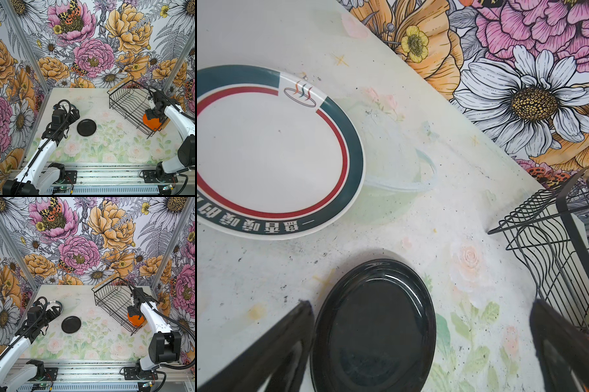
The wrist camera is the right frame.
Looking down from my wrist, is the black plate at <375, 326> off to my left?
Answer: yes
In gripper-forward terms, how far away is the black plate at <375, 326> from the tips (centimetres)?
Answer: 9.8 centimetres
